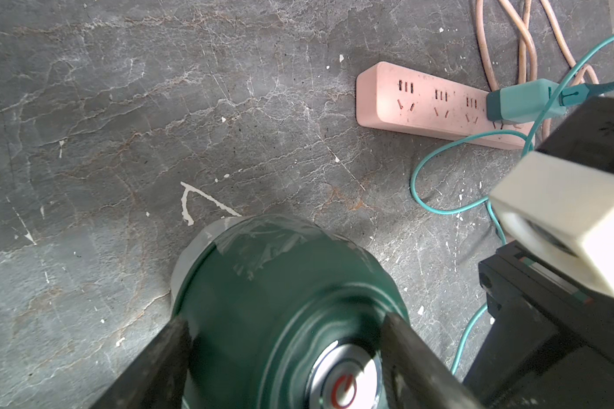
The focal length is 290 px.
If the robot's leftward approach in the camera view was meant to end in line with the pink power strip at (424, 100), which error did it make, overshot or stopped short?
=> overshot
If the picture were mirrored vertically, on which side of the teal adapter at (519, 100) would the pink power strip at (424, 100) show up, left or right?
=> left
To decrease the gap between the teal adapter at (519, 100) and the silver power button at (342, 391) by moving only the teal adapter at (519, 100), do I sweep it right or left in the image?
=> left
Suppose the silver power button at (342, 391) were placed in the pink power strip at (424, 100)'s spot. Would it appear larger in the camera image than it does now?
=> no
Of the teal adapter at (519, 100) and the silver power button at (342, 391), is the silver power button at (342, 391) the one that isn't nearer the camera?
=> no
